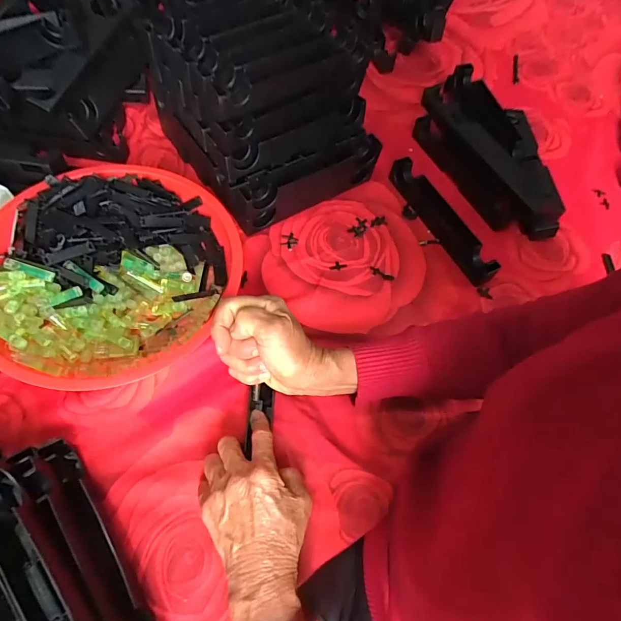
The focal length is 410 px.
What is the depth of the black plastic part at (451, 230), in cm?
52.3
